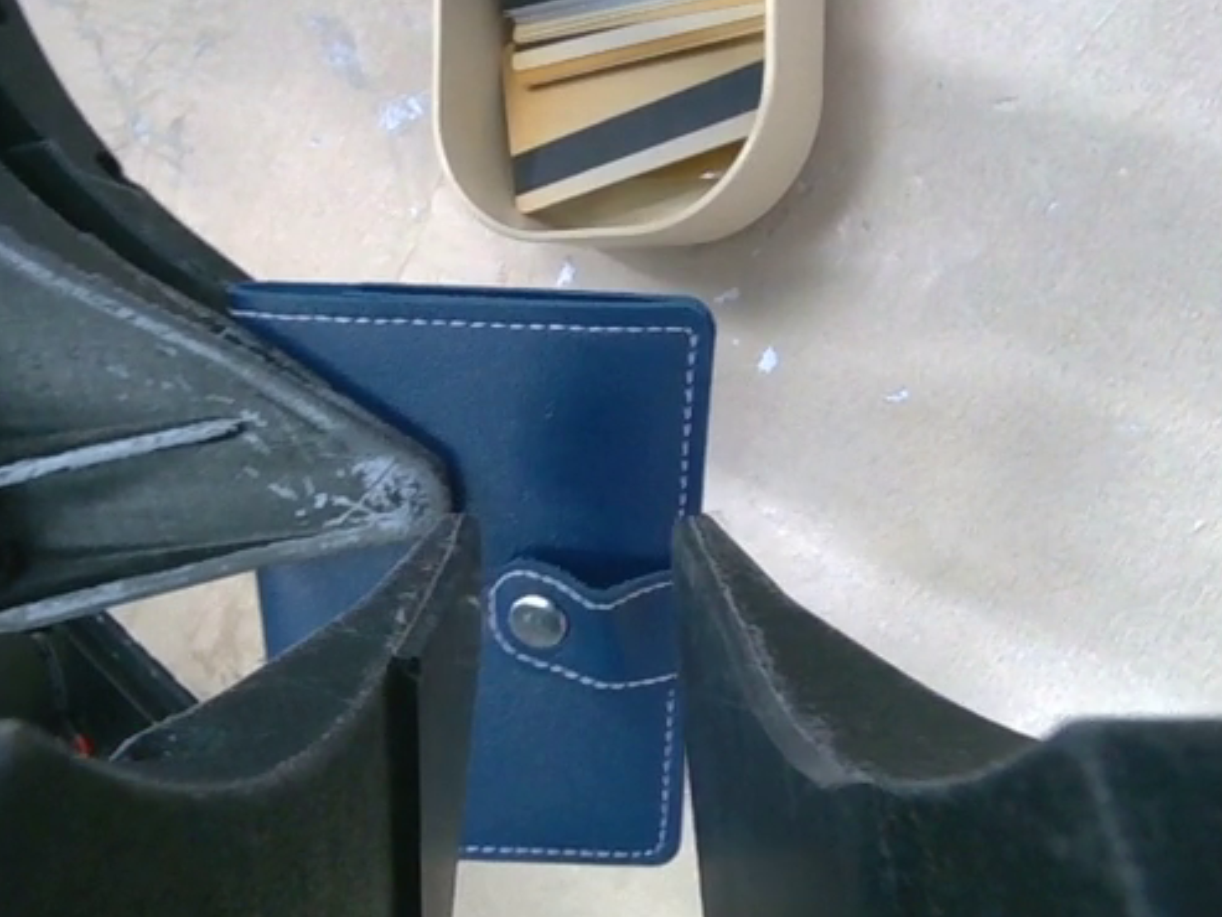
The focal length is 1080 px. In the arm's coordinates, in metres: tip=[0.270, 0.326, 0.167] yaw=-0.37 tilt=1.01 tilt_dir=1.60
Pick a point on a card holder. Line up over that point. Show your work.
Card holder: at (546, 382)
Spot straight below the gripper: (624, 526)
Error right in the image ≈ -0.007 m
Error up in the image ≈ 0.022 m
Image right, in the arm's axes = (cos(yaw), sin(yaw)) = (cos(-0.37), sin(-0.37)) = (0.932, -0.362)
Image up, in the arm's axes = (-sin(yaw), cos(yaw)) = (0.362, 0.932)
Move = error right · image right + error up · image up = -0.007 · (0.932, -0.362) + 0.022 · (0.362, 0.932) = (0.001, 0.023) m
Goal = tip + move = (0.270, 0.326) + (0.001, 0.023) = (0.271, 0.349) m
Distance to move = √(0.001² + 0.023²) = 0.023 m
Lined up already (within 0.02 m)? 0.023 ≥ 0.02, so no
